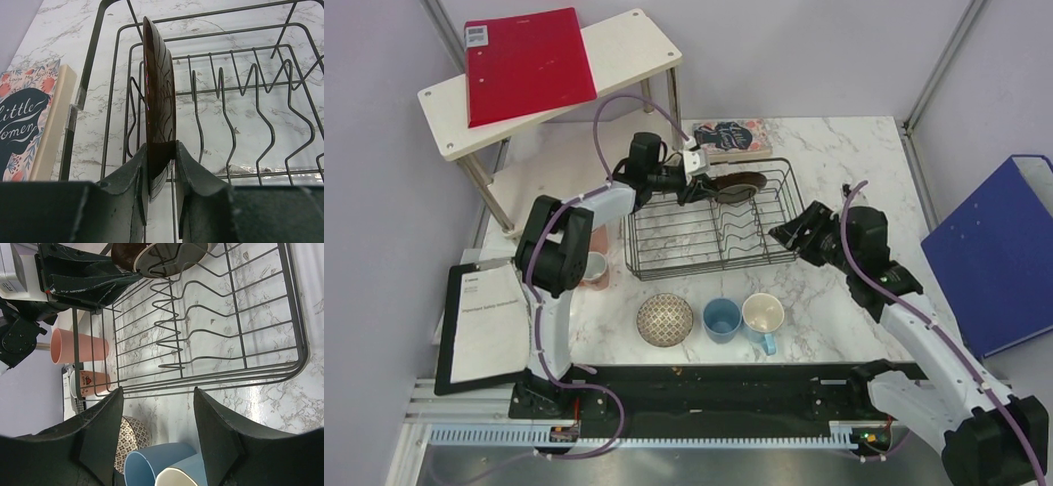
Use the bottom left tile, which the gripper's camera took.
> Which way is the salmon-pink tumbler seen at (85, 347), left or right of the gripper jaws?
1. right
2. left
2.
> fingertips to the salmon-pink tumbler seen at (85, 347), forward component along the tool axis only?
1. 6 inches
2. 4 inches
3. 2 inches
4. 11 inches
4.
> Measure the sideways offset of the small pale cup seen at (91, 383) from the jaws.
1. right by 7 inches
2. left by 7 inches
2.
